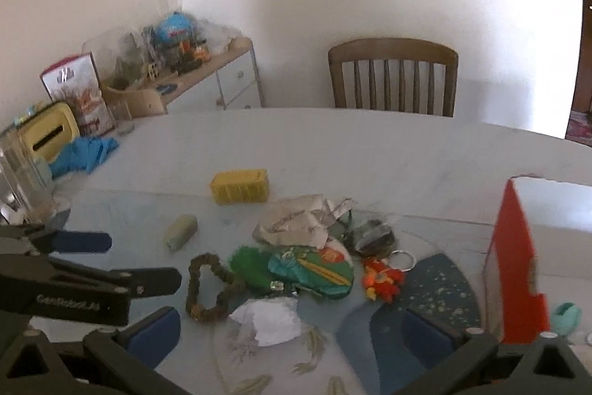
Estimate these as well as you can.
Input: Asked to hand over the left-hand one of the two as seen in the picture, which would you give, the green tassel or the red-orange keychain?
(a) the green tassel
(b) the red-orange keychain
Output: a
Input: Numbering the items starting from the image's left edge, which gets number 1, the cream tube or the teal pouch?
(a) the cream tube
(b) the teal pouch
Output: a
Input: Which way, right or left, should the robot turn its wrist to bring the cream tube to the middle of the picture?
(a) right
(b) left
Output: b
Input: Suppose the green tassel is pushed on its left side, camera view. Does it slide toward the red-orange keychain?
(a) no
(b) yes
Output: b
